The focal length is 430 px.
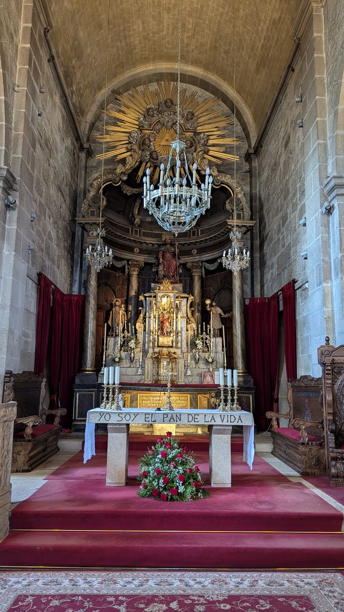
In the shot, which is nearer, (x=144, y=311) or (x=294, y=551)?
(x=294, y=551)

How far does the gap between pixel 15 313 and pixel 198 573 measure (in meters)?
5.34

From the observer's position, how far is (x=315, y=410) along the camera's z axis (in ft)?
24.5

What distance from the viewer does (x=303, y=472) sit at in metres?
6.73

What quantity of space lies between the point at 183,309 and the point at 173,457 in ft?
23.1

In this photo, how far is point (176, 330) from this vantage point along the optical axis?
471 inches

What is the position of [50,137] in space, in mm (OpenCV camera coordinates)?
(-2903, -4011, 10305)

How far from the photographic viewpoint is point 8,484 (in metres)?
4.62

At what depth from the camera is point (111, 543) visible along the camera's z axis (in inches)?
166

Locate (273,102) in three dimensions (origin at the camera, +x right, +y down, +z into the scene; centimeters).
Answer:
(275, -550, 1170)

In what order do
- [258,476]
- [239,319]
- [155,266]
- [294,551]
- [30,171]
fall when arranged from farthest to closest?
[155,266] → [239,319] → [30,171] → [258,476] → [294,551]

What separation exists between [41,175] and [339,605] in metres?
9.18

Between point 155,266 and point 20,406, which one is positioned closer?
point 20,406

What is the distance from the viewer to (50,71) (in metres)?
10.2

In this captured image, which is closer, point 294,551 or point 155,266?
point 294,551

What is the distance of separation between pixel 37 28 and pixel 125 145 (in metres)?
4.75

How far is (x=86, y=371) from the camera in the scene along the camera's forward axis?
1109cm

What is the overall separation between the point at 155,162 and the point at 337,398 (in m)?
9.16

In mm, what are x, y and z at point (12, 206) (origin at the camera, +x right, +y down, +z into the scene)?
(-2827, -1764, 7699)

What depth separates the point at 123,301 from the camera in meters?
14.0

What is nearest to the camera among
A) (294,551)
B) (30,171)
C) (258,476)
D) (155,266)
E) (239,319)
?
(294,551)

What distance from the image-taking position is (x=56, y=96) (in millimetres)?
10852

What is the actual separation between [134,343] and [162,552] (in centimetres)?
775
